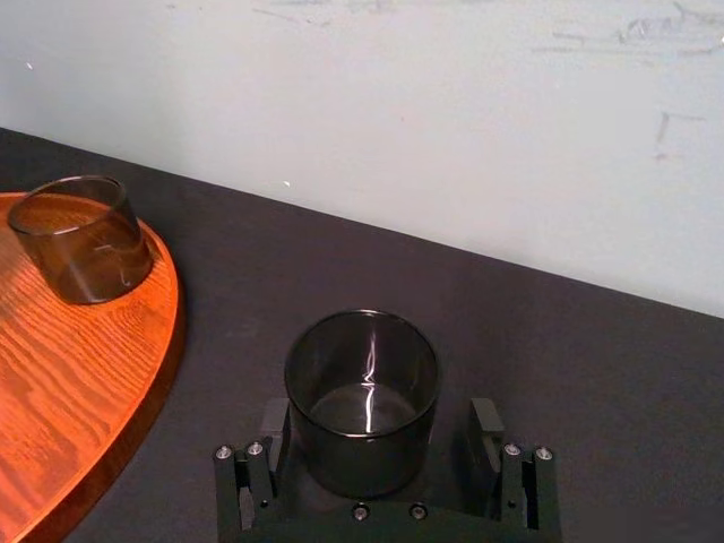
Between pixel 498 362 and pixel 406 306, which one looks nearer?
pixel 498 362

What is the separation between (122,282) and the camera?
302 mm

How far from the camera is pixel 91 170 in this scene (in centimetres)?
45.9

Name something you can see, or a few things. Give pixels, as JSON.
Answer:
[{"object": "glass", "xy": [362, 386]}]

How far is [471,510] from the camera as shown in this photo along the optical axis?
206 mm

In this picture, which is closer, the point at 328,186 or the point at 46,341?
the point at 46,341

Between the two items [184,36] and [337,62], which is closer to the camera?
[337,62]

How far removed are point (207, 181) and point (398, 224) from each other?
203 millimetres

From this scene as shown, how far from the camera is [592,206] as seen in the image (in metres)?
0.31

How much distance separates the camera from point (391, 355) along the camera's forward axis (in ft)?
0.78

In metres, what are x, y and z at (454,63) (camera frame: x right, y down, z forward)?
(0.059, -0.141, 0.290)

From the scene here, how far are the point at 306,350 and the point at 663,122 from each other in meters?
0.25

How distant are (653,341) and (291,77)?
318mm

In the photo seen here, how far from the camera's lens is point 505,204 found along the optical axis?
13.11 inches

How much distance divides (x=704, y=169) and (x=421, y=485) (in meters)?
0.25

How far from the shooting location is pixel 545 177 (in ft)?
1.01

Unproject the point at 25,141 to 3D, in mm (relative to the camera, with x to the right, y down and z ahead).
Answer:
(-392, -158, 510)

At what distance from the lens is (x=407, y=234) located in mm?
383
